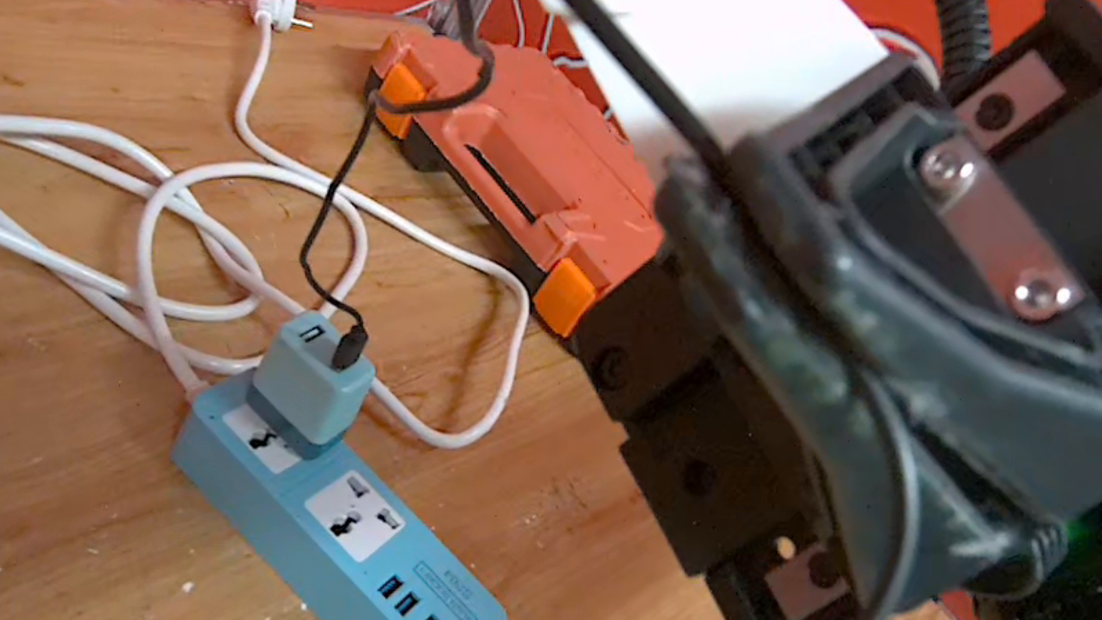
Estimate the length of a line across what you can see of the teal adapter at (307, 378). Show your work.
True size ≈ 4.3 cm
Edge pixels: (271, 346), (354, 419)
Size in the image = sqrt((354 - 271)^2 + (419 - 346)^2) = 111 px
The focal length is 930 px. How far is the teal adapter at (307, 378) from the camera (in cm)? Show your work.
Distance from the camera = focal length * true size / size in the image = 930 * 4.3 / 111 = 36.0 cm
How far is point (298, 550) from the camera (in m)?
0.384
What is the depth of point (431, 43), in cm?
68.7
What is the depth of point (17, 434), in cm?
37.1
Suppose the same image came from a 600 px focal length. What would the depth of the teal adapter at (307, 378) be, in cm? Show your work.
Distance from the camera = focal length * true size / size in the image = 600 * 4.3 / 111 = 23.2 cm
